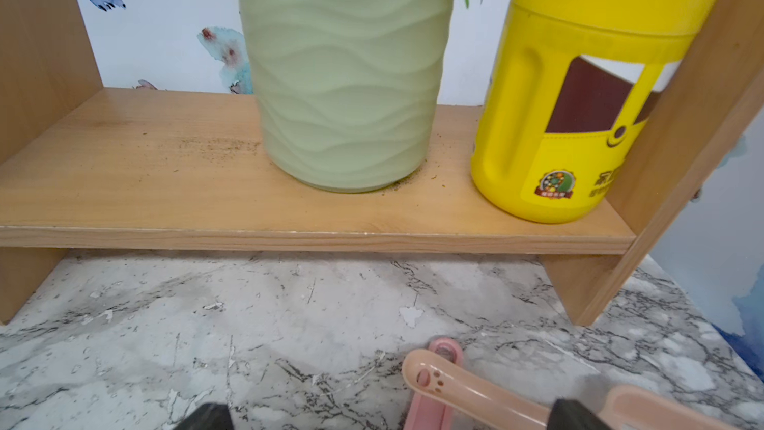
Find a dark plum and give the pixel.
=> I'd need a view that shows the dark plum, and this one doesn't.
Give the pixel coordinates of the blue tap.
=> I don't see the blue tap anywhere in the frame.
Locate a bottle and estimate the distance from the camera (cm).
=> 577,111, 14.2 cm
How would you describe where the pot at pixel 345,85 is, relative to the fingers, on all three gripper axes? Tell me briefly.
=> Looks like 1.6 cm left, 7.4 cm up and 9.5 cm forward.
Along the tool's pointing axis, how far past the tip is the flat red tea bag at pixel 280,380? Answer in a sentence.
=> This image doesn't seem to have a flat red tea bag in it.
